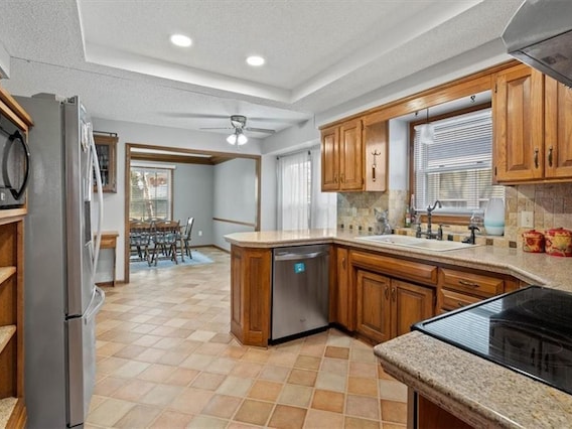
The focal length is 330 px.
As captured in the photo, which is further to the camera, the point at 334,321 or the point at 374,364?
the point at 334,321

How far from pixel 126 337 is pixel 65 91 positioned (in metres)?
2.51

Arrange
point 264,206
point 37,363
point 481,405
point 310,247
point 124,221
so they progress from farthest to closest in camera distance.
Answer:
point 264,206 > point 124,221 > point 310,247 > point 37,363 > point 481,405

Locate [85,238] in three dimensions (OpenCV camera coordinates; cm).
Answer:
(-111, 13, 188)

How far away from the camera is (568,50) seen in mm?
827

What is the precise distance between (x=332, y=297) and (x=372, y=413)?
1.26 meters

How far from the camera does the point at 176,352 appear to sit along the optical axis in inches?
107

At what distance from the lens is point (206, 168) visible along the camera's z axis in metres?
9.09

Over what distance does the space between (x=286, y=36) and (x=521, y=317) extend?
2299 millimetres

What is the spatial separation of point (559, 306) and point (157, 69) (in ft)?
10.2

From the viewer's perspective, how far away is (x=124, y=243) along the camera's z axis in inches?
197

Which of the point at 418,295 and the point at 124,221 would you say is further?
the point at 124,221

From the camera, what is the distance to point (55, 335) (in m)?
1.74

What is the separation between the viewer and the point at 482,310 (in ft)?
3.30

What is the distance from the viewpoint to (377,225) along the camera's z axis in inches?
135

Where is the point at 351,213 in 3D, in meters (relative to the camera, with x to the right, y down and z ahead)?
(0.78, -0.01, 3.84)

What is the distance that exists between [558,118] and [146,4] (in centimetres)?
257

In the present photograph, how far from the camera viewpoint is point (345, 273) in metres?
2.94

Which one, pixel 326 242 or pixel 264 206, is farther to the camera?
pixel 264 206

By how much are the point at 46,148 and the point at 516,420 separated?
82.2 inches

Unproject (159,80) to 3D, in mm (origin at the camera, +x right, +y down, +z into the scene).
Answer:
(-1101, -1177, 2944)

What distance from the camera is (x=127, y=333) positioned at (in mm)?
3120

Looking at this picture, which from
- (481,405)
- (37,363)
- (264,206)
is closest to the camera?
(481,405)
